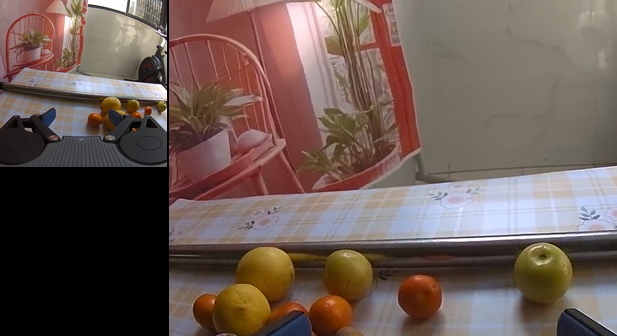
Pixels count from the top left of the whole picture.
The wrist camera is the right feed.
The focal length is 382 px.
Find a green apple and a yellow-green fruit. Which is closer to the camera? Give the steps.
Green apple: at (543, 279), depth ≈ 27.7 cm
Yellow-green fruit: at (348, 274), depth ≈ 31.9 cm
Compare the depths: 27.7 < 31.9
Closer: green apple
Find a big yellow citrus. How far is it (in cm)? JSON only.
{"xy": [266, 272], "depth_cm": 32.9}
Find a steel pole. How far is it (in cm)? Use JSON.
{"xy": [400, 247], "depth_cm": 35.1}
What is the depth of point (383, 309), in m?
0.326
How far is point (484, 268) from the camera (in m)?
0.344
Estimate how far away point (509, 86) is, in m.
1.291
